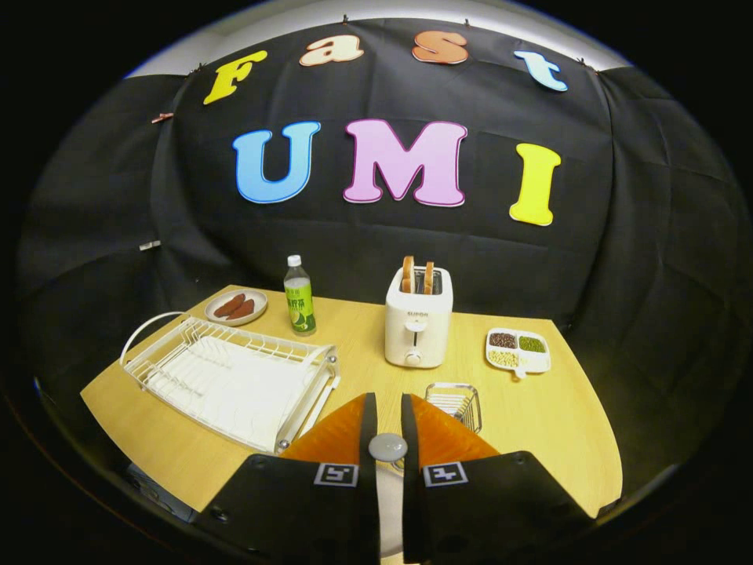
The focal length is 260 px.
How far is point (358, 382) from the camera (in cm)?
46.7
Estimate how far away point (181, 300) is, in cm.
85.8
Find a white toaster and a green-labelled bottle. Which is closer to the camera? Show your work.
White toaster: pixel (418, 312), depth ≈ 43.8 cm
Green-labelled bottle: pixel (296, 279), depth ≈ 52.3 cm
Depths: 43.8 < 52.3
Answer: white toaster
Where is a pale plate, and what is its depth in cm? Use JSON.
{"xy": [250, 293], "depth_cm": 73.3}
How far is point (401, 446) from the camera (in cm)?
8.2
